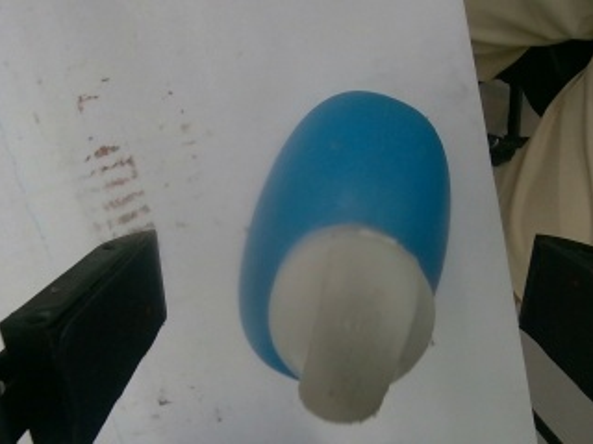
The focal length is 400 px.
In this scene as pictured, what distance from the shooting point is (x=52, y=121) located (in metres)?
0.254

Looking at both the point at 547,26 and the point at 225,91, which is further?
the point at 547,26

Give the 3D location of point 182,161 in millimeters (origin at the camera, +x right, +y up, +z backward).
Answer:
(-77, 41, -274)

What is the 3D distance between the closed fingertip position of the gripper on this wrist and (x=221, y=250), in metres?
0.181

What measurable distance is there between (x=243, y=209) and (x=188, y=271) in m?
0.058

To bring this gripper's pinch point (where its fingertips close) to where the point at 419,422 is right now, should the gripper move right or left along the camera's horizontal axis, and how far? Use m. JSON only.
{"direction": "right", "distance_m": 0.084}

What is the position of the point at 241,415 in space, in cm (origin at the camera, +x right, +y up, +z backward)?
(-4.1, -14.4, -29.9)

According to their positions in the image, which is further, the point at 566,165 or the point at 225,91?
the point at 566,165

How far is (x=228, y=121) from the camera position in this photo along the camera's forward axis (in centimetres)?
27.5

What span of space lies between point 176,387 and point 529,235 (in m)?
0.388

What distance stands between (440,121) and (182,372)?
0.256m

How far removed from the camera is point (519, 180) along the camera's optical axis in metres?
0.461

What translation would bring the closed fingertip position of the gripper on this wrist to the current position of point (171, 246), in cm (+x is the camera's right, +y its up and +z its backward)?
(-9.8, -1.0, -16.8)

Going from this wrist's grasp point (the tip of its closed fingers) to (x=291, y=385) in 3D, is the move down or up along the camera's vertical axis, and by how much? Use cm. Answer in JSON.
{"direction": "down", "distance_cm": 11.4}

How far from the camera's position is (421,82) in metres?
0.274

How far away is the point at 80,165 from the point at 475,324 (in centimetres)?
29.7

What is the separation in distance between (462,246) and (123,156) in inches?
9.58

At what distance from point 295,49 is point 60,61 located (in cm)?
15.0

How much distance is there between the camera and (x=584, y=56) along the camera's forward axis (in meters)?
0.471

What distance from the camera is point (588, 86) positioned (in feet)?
1.435

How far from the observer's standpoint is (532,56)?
1.710 ft

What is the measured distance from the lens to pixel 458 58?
27.1 cm

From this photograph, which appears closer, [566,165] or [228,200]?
[228,200]

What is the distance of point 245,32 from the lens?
0.882 feet

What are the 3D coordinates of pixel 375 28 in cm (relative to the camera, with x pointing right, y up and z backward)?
(5.4, 13.2, -27.2)
